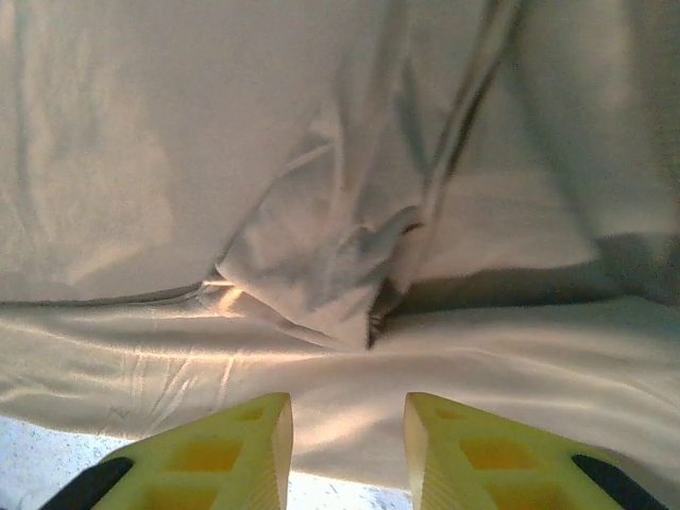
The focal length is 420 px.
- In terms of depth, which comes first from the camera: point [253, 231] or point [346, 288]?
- point [346, 288]
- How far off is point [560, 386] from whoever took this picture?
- 5.5 inches
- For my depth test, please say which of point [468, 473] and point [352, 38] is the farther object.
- point [352, 38]
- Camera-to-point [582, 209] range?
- 4.7 inches
